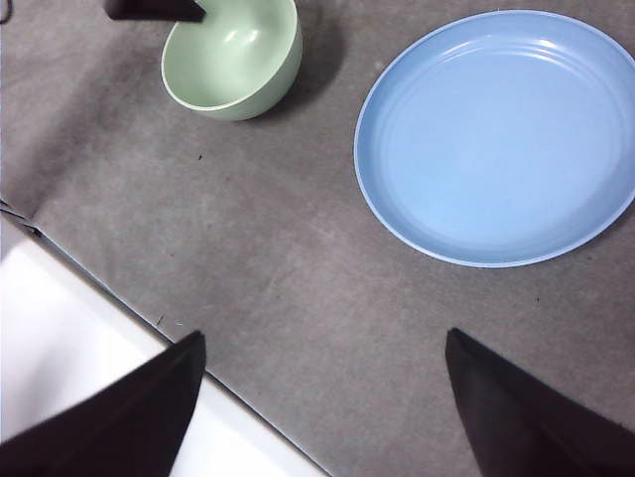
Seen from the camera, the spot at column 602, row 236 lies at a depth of 0.298m.
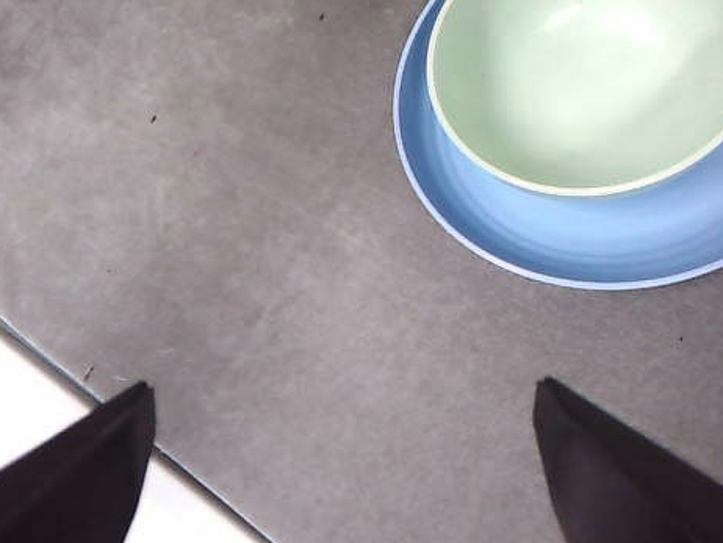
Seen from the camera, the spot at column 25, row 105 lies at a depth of 0.475m.
